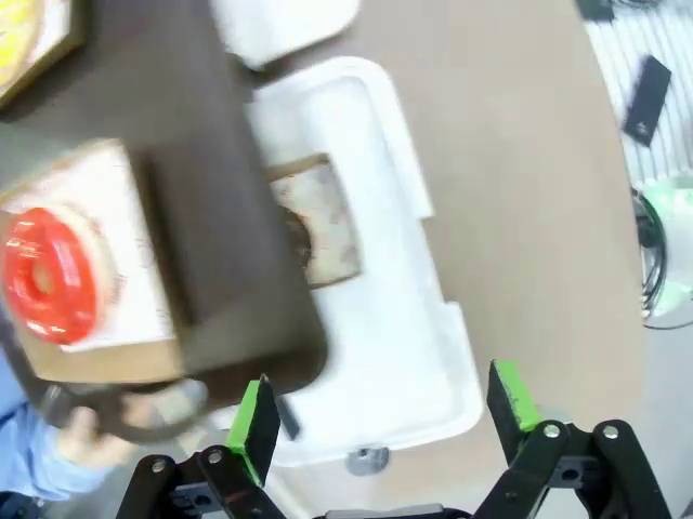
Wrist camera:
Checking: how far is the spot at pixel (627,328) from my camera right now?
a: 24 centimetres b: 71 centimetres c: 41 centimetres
c
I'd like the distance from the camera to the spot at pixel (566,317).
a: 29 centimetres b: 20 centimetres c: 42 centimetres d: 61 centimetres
c
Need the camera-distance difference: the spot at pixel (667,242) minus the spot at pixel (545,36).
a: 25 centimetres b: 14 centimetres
b
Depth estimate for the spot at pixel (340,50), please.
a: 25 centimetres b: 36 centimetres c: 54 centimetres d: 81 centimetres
b
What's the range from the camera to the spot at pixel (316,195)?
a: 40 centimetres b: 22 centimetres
a
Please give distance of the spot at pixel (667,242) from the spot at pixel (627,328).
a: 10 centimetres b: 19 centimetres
b
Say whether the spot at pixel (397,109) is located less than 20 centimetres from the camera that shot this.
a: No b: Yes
a
